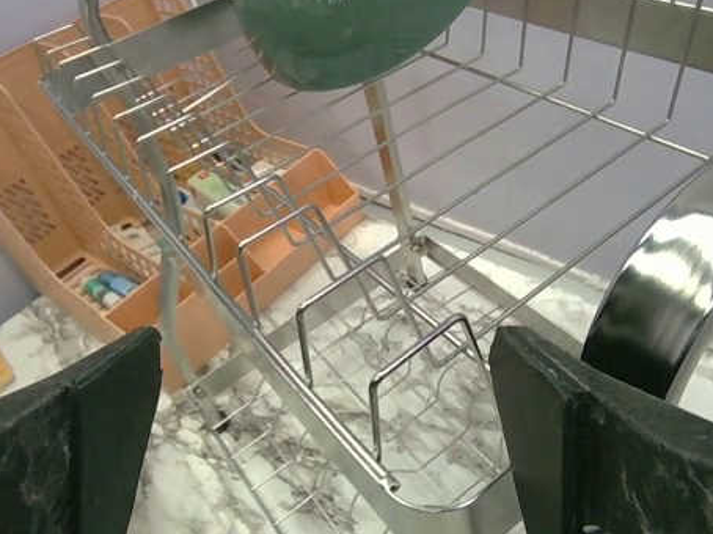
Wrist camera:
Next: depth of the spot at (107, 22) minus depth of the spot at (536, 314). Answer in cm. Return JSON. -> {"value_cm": 13.1}
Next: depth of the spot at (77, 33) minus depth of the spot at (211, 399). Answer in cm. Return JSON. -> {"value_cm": 12.1}
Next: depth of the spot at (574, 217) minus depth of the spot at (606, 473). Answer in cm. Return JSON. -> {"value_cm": 55.3}
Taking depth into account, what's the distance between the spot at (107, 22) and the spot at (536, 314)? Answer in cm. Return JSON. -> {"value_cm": 61.0}
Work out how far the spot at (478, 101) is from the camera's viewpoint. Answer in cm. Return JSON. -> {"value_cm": 63.1}
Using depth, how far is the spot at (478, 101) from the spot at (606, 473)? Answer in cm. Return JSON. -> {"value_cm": 58.6}
